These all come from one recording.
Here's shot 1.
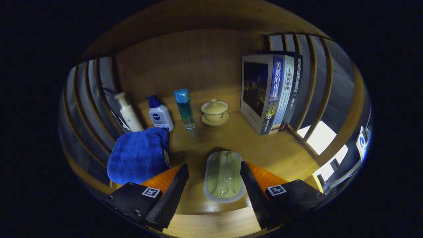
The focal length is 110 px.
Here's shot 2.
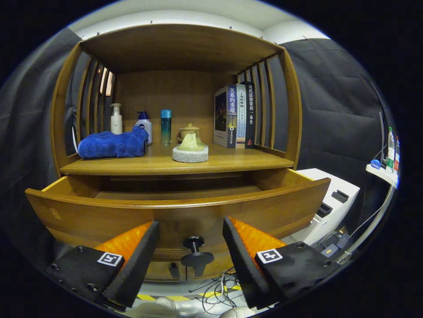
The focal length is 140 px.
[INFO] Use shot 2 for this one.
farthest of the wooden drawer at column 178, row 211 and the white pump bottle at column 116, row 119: white pump bottle
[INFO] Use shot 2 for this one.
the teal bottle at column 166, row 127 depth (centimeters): 48.4
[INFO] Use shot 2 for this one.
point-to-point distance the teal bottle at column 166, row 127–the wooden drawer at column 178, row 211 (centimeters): 42.5
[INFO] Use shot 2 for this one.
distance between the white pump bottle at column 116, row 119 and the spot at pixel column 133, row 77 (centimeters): 23.5
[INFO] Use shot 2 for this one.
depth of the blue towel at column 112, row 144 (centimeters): 25.6
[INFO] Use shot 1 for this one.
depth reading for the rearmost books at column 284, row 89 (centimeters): 19.7
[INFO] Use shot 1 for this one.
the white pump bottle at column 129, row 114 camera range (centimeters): 24.9
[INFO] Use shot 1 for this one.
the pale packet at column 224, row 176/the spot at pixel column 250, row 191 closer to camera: spot at pixel column 250, row 191
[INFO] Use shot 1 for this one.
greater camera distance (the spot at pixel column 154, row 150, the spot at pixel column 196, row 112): spot at pixel column 196, row 112
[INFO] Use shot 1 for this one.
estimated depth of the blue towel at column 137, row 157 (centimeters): 17.4
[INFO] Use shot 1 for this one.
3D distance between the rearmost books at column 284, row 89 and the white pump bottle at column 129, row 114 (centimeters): 42.3
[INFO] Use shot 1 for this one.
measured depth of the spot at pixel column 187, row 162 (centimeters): 23.4
